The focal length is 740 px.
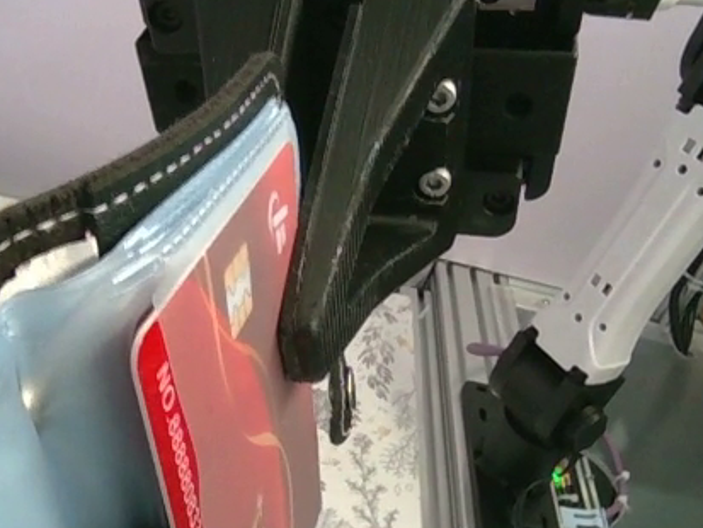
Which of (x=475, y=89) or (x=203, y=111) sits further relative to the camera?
(x=475, y=89)

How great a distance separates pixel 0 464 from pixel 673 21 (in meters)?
0.810

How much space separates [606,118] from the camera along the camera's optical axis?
80.5 centimetres

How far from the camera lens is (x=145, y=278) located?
0.075 m

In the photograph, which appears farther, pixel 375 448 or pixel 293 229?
pixel 375 448

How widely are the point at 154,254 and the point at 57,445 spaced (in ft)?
0.072

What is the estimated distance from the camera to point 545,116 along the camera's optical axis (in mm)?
172

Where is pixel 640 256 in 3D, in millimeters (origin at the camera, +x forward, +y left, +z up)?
(510, -193, 4)

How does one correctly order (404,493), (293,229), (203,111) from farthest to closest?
(404,493) → (293,229) → (203,111)

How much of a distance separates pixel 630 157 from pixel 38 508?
2.773ft

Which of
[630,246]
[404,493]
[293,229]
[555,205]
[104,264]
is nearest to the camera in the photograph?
[104,264]

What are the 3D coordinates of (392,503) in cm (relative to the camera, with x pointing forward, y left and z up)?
(59.2, -3.2, -19.5)

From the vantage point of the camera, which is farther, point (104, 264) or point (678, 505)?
point (678, 505)

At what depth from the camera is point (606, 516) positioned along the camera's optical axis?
0.638 metres

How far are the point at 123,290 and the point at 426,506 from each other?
0.571 m

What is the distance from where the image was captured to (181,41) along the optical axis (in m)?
0.165

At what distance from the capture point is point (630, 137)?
32.12 inches

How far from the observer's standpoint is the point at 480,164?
0.598ft

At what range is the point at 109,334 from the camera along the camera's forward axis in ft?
0.229

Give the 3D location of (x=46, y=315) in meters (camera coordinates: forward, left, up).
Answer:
(0.064, 0.028, -0.005)

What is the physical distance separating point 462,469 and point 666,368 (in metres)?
0.332

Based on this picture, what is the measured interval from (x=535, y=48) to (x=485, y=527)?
0.500m

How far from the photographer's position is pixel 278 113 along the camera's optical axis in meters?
0.115
